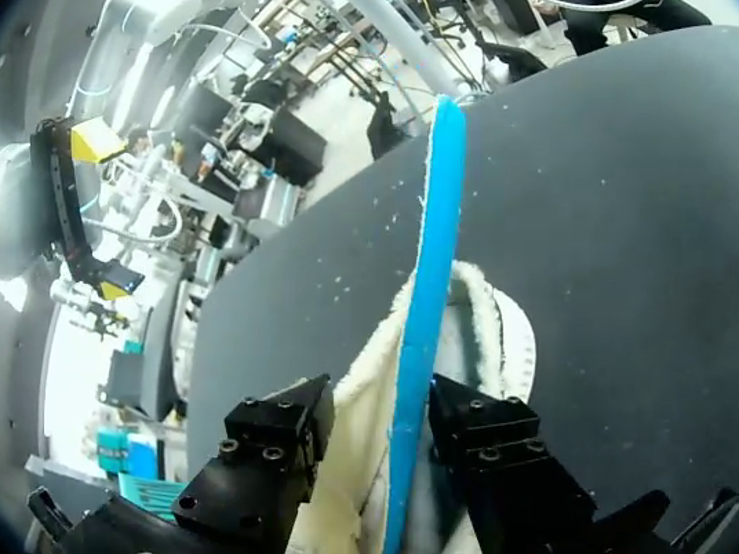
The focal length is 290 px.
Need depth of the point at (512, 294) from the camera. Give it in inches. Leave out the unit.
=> 6
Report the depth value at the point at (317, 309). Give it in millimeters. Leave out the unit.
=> 282
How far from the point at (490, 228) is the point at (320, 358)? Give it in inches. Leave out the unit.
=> 7
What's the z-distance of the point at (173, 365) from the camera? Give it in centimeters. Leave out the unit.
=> 94
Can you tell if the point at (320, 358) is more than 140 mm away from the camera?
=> Yes
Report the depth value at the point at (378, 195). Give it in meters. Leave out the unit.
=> 0.28
